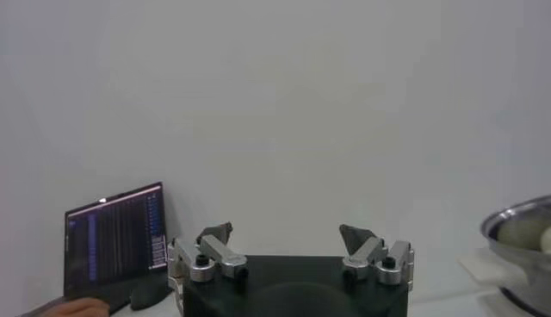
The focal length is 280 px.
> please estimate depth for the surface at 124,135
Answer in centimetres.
84.1 cm
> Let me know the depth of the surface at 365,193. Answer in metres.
0.674 m
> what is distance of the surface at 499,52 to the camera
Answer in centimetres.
60.2 cm
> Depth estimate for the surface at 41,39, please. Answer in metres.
0.904 m
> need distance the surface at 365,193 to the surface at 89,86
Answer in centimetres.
87.0 cm
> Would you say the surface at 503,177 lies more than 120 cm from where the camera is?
nope
